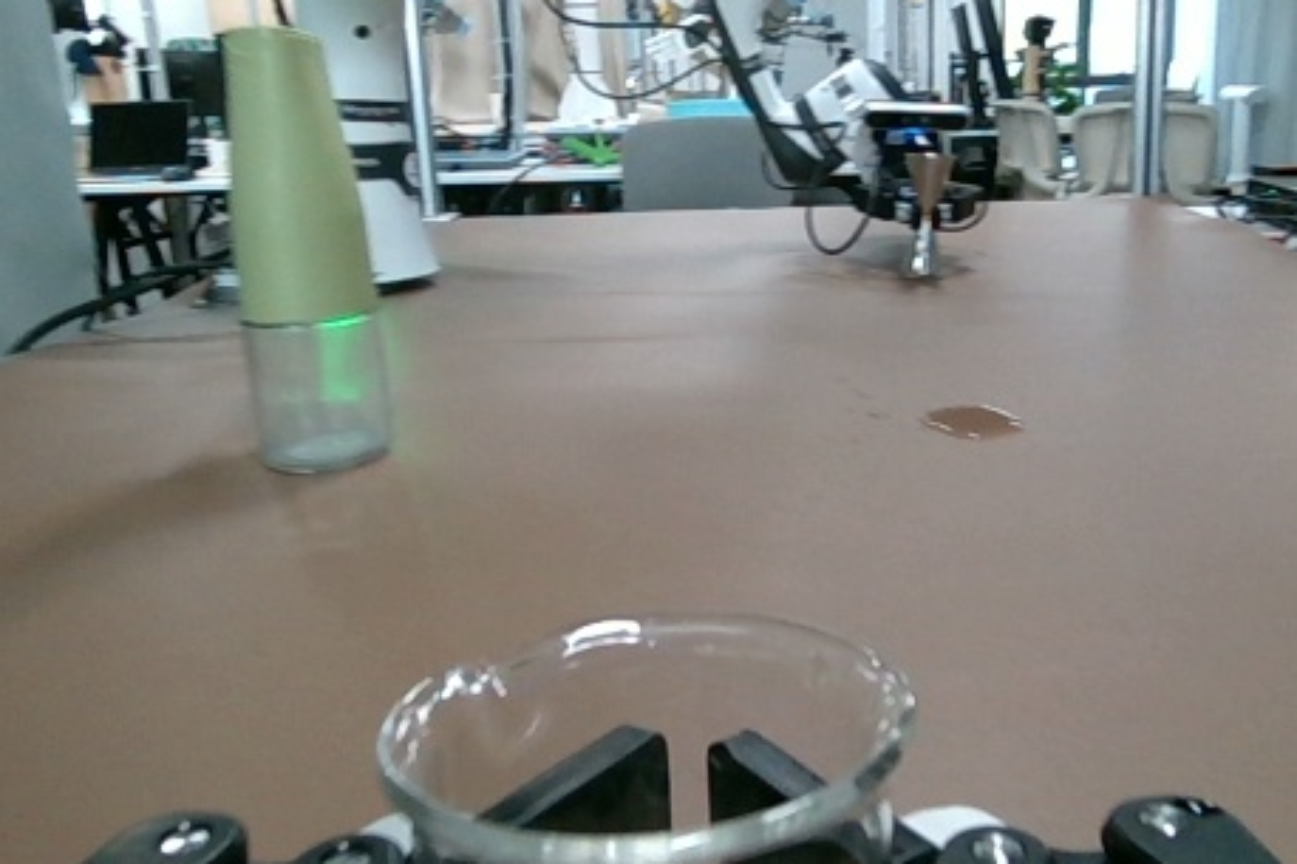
(1) To correct an aim that landed on the bottle at (293, 199) when the cup at (644, 803) was the target, which way in the image should it move, right or left?
Solution: Right
(2) If depth keying removed only the more distant of the bottle at (293, 199) and the cup at (644, 803), would the cup at (644, 803) stay in the picture?
Solution: Yes
(3) As a shutter curtain closes across the frame starting from the right, which is hidden last, the bottle at (293, 199) or the cup at (644, 803)?
Solution: The bottle
